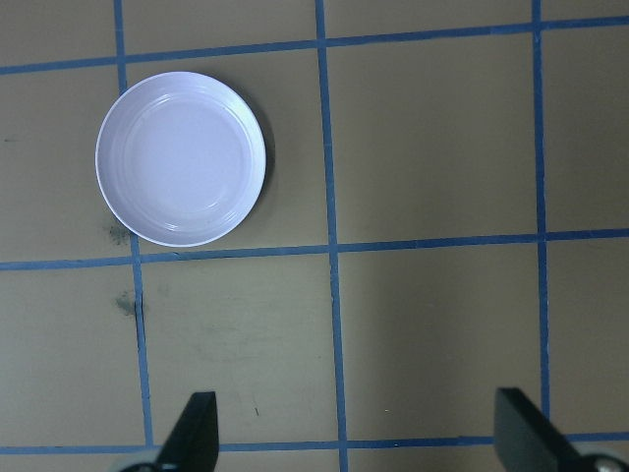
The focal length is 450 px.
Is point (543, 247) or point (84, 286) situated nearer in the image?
point (543, 247)

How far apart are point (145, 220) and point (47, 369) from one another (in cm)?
23.1

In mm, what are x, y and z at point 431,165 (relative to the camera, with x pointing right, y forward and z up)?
(130, 527, 78)

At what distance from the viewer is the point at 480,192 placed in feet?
1.722

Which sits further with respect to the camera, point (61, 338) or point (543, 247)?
point (61, 338)

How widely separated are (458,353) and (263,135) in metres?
0.345

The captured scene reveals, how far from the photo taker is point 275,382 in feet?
1.804

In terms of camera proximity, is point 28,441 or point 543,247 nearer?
point 543,247

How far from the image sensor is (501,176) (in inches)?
20.58

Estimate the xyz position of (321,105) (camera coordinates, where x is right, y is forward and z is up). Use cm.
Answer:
(0.2, 53.2, 14.9)

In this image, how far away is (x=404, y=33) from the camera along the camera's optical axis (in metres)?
0.522

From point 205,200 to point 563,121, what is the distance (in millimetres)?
423

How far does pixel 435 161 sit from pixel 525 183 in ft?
0.344

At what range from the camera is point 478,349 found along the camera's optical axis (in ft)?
1.750

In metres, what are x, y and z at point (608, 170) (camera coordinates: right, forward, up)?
(0.328, 0.515, 0.071)

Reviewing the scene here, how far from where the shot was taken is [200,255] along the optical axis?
54.8 centimetres

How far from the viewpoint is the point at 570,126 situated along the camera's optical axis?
0.515 metres

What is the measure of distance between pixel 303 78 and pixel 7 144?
374 mm

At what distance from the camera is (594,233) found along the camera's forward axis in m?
0.519

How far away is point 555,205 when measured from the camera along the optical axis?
0.520m

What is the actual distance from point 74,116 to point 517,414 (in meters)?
0.584
